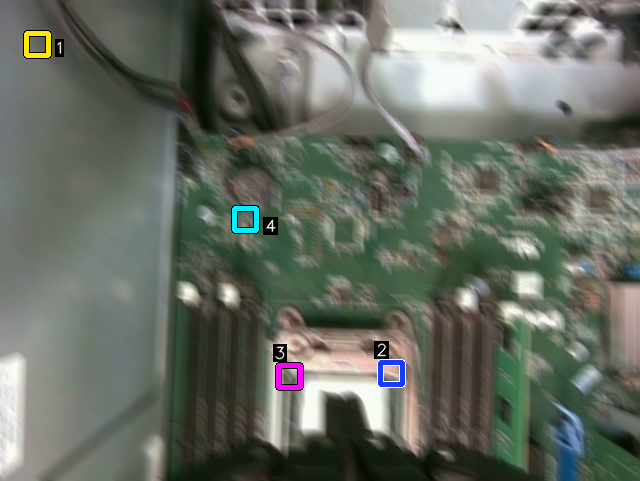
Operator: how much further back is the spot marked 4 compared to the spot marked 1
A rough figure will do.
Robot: by 99 mm
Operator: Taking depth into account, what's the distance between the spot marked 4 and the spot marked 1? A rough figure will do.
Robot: 115 mm or so.
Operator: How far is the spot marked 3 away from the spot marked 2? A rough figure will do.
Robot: Best guess: 52 mm.
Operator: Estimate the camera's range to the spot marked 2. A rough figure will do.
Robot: The depth is 197 mm.
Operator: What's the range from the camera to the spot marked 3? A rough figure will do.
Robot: Depth: 204 mm.
